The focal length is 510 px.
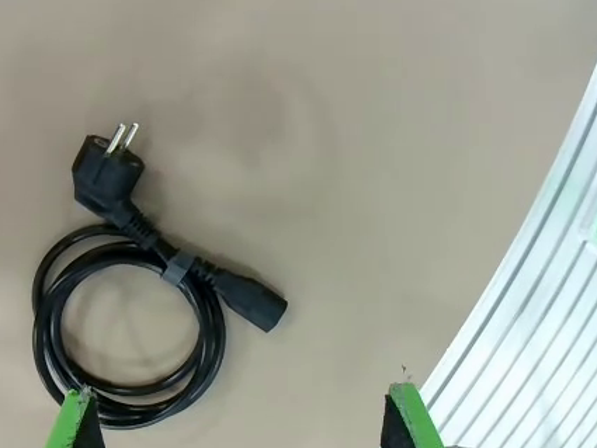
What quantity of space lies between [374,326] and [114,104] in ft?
0.69

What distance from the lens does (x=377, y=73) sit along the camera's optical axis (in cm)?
28.7

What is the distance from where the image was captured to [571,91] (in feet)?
0.97

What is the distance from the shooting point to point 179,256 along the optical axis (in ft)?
0.92

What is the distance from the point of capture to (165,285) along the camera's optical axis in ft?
1.00

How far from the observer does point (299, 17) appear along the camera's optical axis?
0.28 m

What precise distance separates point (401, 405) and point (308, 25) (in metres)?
0.22

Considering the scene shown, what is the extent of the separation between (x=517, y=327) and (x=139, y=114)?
1.369 feet

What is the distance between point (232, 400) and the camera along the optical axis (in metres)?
0.32

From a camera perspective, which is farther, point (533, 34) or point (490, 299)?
point (490, 299)

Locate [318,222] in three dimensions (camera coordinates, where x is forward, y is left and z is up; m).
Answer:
(0.303, -0.012, 0.001)

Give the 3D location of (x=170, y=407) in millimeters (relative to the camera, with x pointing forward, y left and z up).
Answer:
(303, 81, -117)

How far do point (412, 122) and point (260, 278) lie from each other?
13.1 cm

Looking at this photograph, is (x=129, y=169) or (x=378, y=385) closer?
(x=129, y=169)

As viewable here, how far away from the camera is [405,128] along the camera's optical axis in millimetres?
295

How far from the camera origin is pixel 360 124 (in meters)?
0.29

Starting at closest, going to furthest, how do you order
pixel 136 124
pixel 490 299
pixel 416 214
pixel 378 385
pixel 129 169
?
pixel 129 169, pixel 136 124, pixel 416 214, pixel 378 385, pixel 490 299

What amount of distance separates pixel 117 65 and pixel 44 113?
54 mm

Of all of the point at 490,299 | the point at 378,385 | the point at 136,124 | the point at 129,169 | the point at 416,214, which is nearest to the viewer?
the point at 129,169

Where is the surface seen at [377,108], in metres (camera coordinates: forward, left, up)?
(0.292, -0.047, 0.067)

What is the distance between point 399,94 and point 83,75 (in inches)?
7.32

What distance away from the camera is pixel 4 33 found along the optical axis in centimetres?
26.4

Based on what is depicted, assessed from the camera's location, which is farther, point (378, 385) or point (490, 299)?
point (490, 299)
